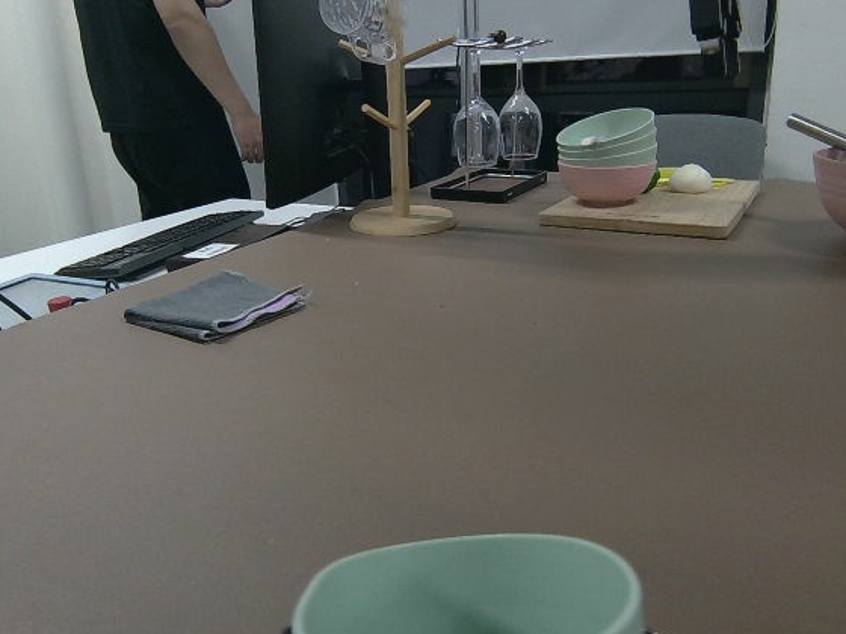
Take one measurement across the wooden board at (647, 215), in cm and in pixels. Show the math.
Physical span ~ 26.4 cm
Endpoints: (541, 224), (746, 208)
Span in the image = sqrt((746 - 541)**2 + (224 - 208)**2) = 206 px
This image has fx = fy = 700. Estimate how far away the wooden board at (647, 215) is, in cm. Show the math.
Depth = focal length * physical span / span in the image = 700 * 26.4 / 206 = 89.7 cm
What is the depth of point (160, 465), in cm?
41.0
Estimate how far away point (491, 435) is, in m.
0.425
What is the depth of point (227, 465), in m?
0.407
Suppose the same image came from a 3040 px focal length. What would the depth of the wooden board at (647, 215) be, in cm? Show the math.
Depth = focal length * physical span / span in the image = 3040 * 26.4 / 206 = 389.6 cm
